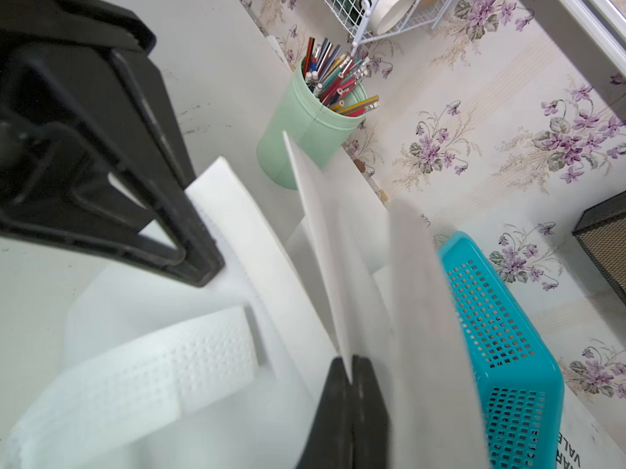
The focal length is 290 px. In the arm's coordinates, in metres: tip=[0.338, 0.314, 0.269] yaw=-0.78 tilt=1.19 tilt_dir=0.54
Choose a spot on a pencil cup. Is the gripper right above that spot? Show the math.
Pencil cup: at (312, 124)
Spot straight below the gripper: (347, 373)
Error right in the picture ~ 0.027 m, ignoring height (the point only appears left of the landing spot because of the viewpoint)
Error up in the picture ~ 0.277 m
Picture right, in the arm's axes = (cos(yaw), sin(yaw)) = (cos(-0.78), sin(-0.78)) = (0.711, -0.703)
Picture up, in the arm's axes = (-sin(yaw), cos(yaw)) = (0.703, 0.711)
Move = error right * picture right + error up * picture up = 0.027 * (0.711, -0.703) + 0.277 * (0.703, 0.711) = (0.214, 0.178) m
Target = tip + move = (0.338, 0.314) + (0.214, 0.178) = (0.552, 0.492) m
Distance to move = sqrt(0.214**2 + 0.178**2) = 0.278 m
Lined up (within 0.02 m)? 0.278 >= 0.02, so no
